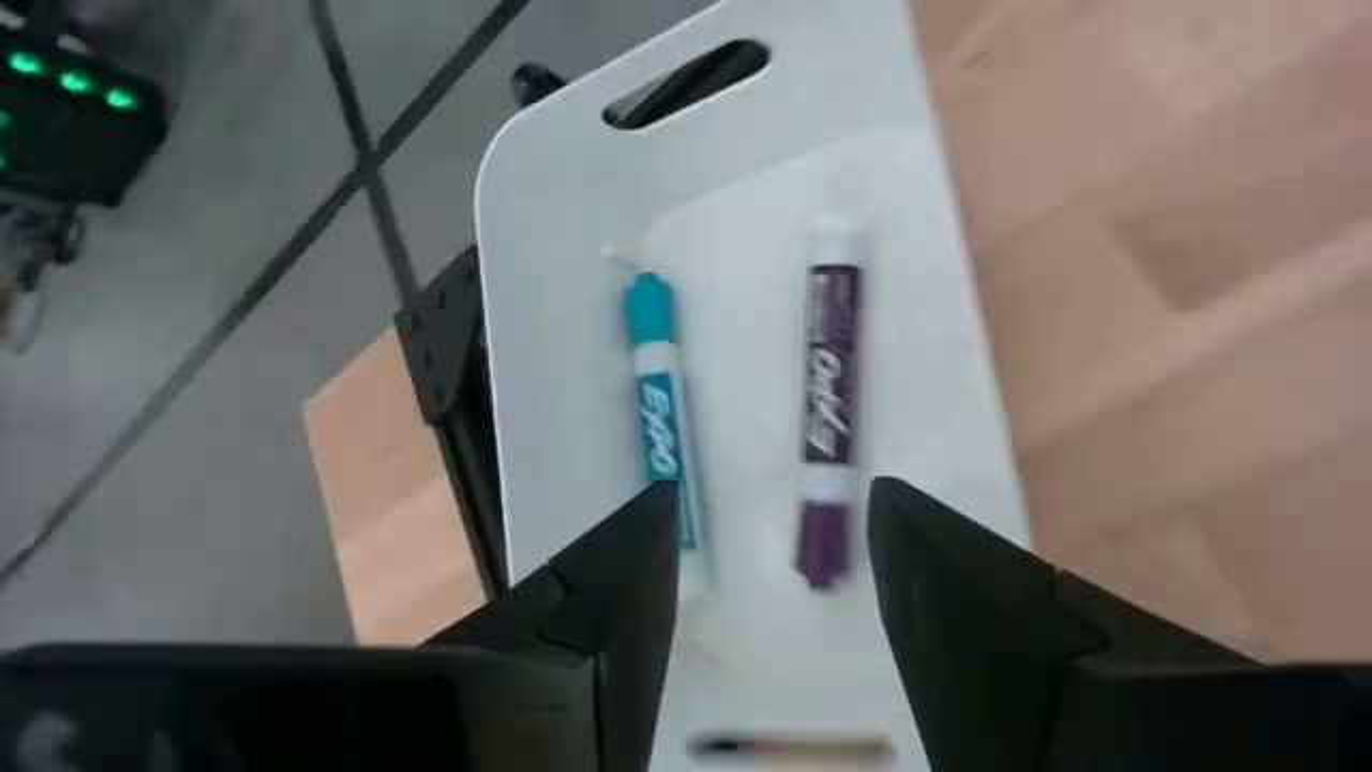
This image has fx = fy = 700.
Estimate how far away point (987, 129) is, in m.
0.232
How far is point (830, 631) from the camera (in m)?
0.239
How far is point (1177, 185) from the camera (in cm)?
20.2
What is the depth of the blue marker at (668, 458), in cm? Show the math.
Real size ≈ 12.7 cm
Edge pixels: (643, 270), (688, 597)
Apparent size = √((688 - 643)² + (597 - 270)²) = 330 px
Depth = focal length · real size / apparent size = 700 · 12.7 / 330 = 26.9 cm
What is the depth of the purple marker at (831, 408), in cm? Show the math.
Real size ≈ 13.2 cm
Edge pixels: (825, 589), (838, 216)
Apparent size = √((838 - 825)² + (589 - 216)²) = 373 px
Depth = focal length · real size / apparent size = 700 · 13.2 / 373 = 24.8 cm
